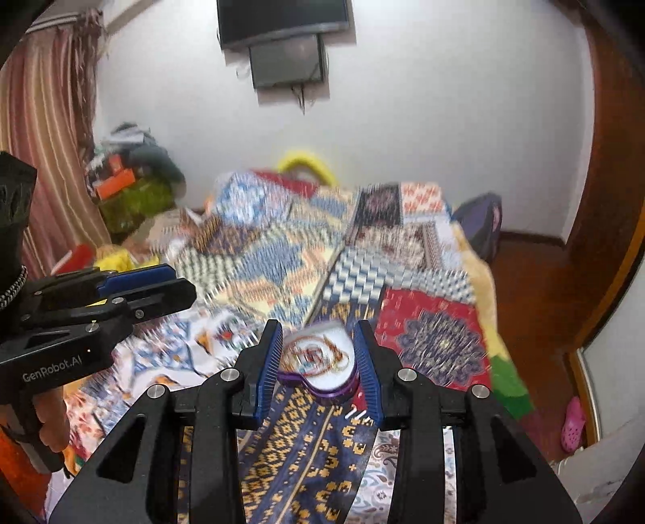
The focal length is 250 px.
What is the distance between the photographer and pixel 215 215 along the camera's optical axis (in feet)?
2.060

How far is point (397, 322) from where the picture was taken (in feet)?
0.999

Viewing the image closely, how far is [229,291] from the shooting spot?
0.392 m

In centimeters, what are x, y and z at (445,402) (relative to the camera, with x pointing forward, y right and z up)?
(6.5, 4.3, -4.5)

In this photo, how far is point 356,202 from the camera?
2.540 feet

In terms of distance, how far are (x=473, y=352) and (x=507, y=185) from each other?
1536mm

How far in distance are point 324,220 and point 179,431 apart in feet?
2.030

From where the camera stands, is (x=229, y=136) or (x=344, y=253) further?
(x=229, y=136)

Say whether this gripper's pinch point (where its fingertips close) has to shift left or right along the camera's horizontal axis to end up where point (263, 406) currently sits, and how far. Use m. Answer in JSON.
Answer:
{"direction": "left", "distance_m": 0.018}

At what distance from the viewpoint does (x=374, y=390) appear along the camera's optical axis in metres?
0.076

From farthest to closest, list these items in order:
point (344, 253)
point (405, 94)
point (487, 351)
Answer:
point (405, 94) → point (344, 253) → point (487, 351)

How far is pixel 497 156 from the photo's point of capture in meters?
1.093

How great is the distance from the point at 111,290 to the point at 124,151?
5.497ft

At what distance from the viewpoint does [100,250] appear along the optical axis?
2.597ft

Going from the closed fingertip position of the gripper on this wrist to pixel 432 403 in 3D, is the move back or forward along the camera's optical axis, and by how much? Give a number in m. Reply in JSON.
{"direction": "back", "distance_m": 0.068}

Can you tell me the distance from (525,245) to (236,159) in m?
2.128

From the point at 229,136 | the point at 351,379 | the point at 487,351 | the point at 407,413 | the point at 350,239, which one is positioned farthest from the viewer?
the point at 229,136

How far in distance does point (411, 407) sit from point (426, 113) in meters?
1.452

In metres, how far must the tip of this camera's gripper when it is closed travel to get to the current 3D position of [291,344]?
0.162

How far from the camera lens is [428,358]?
0.819 ft

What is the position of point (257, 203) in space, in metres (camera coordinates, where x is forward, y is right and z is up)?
(0.669, -0.161, 0.175)

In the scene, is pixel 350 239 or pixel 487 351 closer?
pixel 487 351

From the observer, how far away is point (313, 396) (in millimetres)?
235

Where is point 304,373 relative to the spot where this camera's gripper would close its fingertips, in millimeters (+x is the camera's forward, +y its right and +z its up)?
(113, -12, -75)

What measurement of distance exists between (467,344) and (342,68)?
1.368m

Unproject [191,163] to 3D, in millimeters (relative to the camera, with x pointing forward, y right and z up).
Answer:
(1488, -869, 724)

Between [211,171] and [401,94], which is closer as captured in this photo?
[401,94]
